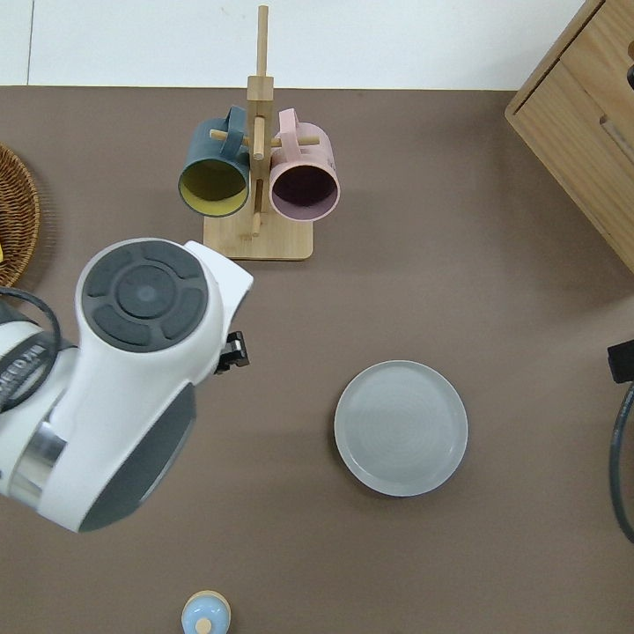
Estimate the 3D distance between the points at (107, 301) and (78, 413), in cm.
6.4
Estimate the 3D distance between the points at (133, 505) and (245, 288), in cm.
20.3
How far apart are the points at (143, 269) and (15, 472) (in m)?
0.135
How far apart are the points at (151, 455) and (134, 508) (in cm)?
3.4
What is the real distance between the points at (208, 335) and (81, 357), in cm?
7.0
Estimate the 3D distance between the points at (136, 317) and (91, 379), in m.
0.042
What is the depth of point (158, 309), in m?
0.326
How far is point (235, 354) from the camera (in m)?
0.576
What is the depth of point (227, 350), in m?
0.576
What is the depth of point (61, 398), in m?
0.338
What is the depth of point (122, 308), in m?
0.323
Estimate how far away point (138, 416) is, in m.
0.340
